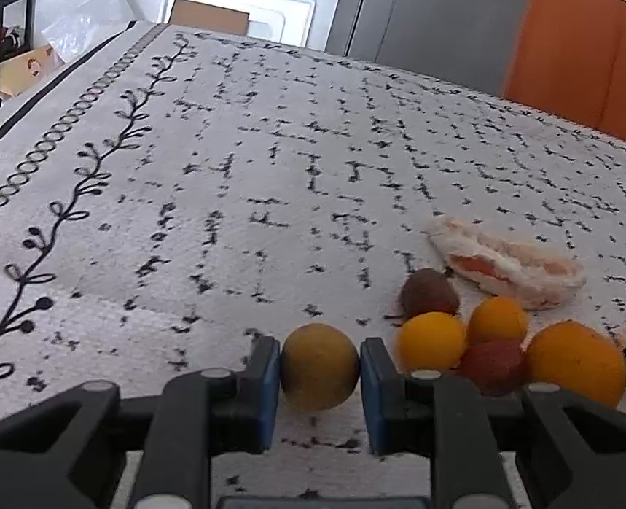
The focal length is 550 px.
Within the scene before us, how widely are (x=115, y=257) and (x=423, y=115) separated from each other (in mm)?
278

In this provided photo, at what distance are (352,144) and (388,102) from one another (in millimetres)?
99

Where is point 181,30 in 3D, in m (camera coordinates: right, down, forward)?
(-0.116, -0.193, 0.434)

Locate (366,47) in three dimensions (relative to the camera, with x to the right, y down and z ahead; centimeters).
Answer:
(16.5, -64.4, 159.8)

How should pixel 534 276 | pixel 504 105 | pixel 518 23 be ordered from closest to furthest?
1. pixel 534 276
2. pixel 504 105
3. pixel 518 23

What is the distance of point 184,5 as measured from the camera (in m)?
1.483

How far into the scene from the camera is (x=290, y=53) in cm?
44.5

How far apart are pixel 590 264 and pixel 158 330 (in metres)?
0.237

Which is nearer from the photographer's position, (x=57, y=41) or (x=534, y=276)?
(x=534, y=276)

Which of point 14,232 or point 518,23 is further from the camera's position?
point 518,23

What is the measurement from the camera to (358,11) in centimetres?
152.8

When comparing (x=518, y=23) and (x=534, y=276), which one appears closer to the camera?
(x=534, y=276)

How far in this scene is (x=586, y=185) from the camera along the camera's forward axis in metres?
0.375

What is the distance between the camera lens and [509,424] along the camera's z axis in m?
0.093

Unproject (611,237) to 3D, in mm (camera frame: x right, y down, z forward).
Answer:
(191, -9, 311)

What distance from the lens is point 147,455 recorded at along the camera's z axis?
0.073 meters

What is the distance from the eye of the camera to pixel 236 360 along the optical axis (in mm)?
176

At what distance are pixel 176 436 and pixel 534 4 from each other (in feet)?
2.479

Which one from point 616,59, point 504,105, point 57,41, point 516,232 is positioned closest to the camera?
point 516,232

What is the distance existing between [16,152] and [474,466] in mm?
249

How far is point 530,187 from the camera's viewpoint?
1.106 ft

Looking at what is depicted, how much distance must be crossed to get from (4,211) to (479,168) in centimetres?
28.1

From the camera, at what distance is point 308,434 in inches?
6.40
